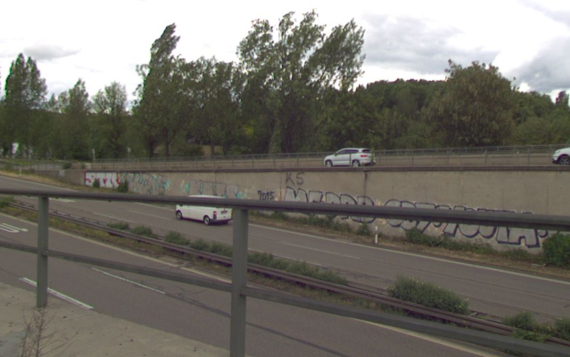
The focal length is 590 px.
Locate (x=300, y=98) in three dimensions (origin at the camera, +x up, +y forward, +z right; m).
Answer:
(7.96, 60.16, 1.57)

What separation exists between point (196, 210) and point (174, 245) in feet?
41.9

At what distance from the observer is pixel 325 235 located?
41.1 meters

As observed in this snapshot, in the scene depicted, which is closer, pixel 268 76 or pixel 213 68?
pixel 213 68

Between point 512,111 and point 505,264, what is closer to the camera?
point 505,264

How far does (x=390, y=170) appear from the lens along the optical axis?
39040 mm

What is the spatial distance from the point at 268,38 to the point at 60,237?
1388 inches

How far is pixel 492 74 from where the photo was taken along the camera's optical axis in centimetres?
4570

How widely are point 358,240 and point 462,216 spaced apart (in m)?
7.06

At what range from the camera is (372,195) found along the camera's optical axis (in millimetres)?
40365

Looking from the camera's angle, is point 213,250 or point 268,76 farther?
point 268,76

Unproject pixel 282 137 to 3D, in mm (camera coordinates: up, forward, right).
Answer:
(4555, 67120, -280)

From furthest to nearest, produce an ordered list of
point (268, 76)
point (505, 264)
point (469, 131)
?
point (268, 76) → point (469, 131) → point (505, 264)

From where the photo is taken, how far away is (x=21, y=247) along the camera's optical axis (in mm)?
33807

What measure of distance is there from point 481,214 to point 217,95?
114ft

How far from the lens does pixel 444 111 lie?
44.6m

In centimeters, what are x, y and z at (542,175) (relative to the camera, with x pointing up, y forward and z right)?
(16, 3261, 1429)

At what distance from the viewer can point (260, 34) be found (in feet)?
214

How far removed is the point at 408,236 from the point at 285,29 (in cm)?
3879

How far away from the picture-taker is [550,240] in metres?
32.3

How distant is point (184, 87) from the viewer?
2516 inches

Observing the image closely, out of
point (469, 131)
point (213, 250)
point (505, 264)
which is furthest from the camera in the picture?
point (469, 131)

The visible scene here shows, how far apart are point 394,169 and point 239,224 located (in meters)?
11.6
